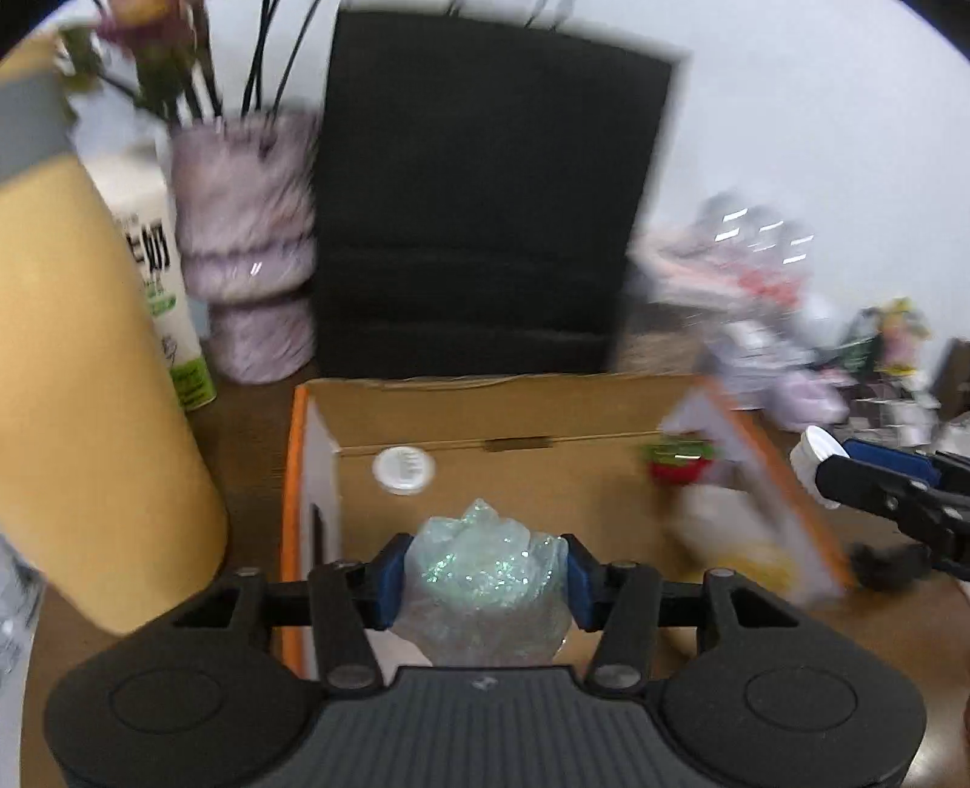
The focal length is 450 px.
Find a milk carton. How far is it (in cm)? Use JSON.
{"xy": [163, 290], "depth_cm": 26.2}
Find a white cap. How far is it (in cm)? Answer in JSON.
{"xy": [403, 469], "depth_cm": 31.2}
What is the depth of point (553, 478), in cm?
33.6
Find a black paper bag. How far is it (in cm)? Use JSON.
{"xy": [485, 213], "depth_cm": 29.8}
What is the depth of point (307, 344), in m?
0.375
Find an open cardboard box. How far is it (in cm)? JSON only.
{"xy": [485, 412], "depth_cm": 32.6}
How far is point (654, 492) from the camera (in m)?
0.339
